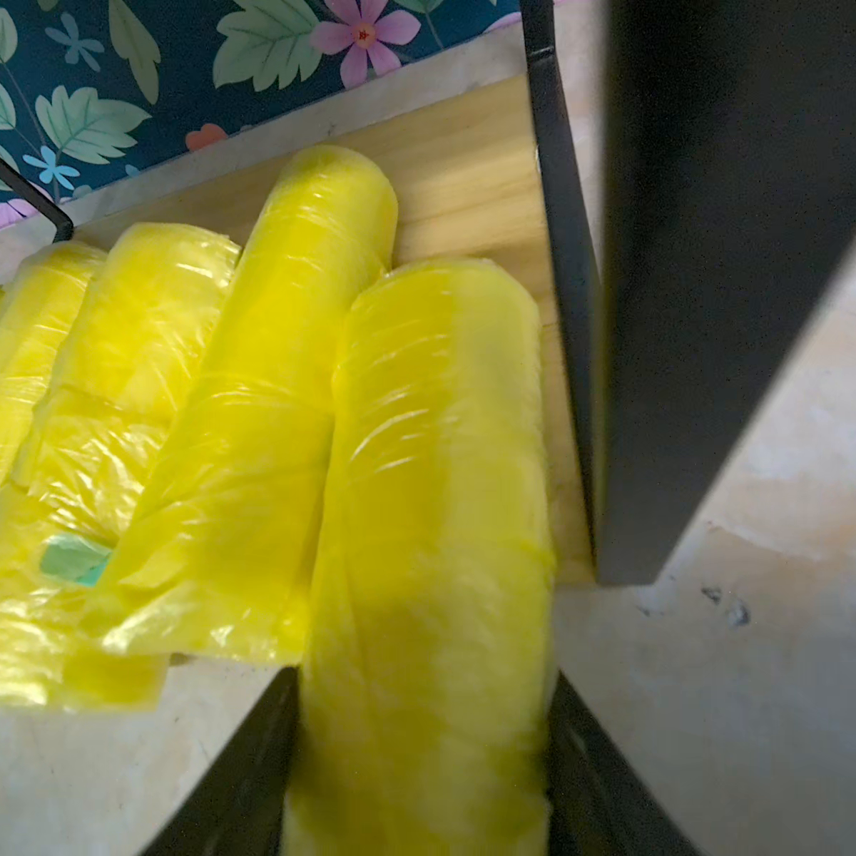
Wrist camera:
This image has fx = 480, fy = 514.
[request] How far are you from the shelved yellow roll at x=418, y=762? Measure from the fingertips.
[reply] 2.3 cm away.
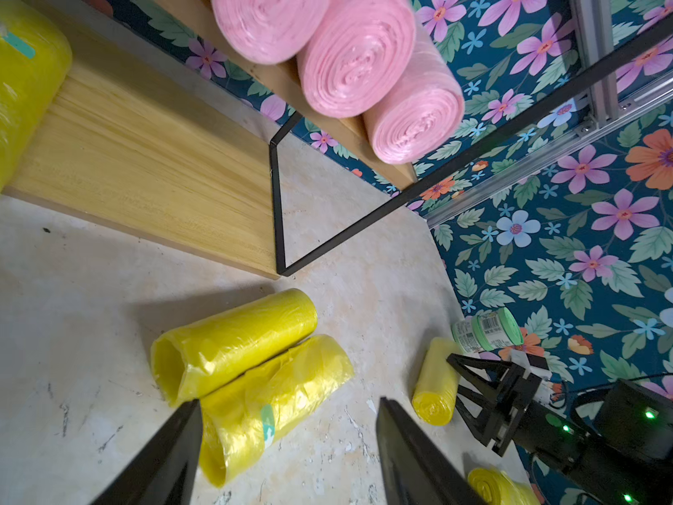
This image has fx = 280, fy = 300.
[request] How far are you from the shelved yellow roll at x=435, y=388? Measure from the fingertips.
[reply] 37.6 cm away.
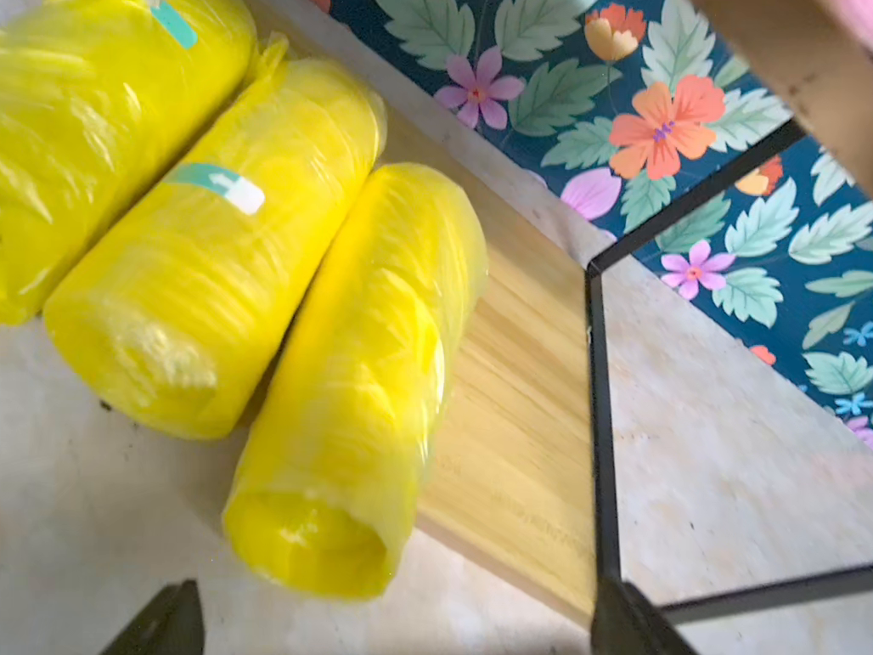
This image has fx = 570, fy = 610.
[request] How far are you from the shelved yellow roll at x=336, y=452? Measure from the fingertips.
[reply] 4.6 cm away.
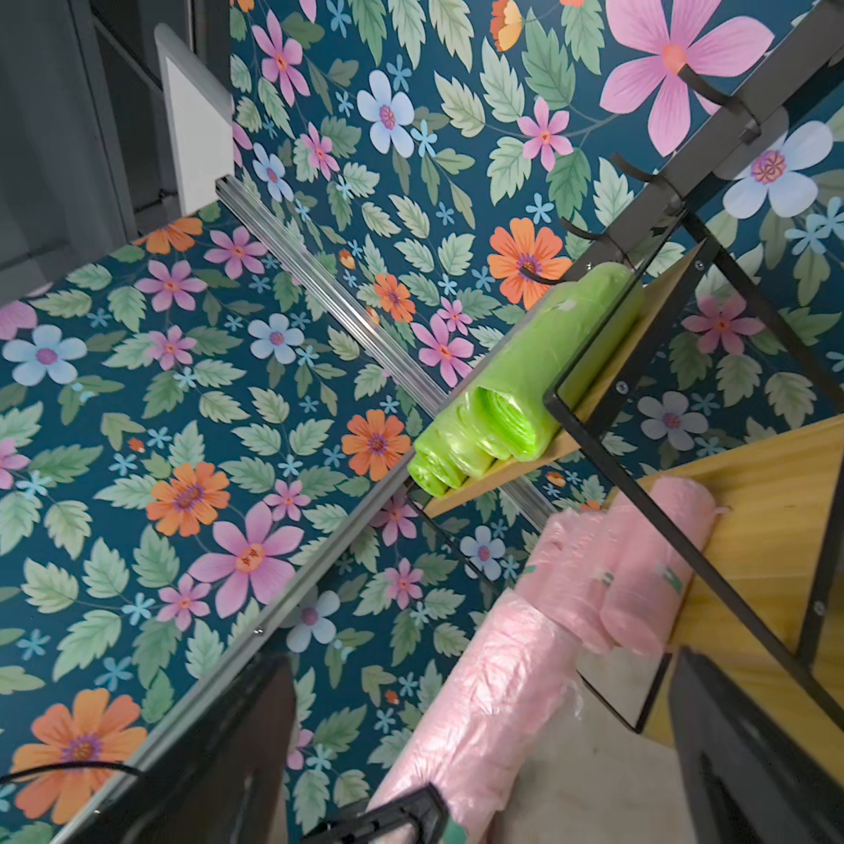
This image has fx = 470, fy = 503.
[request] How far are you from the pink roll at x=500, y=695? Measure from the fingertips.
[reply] 17.5 cm away.
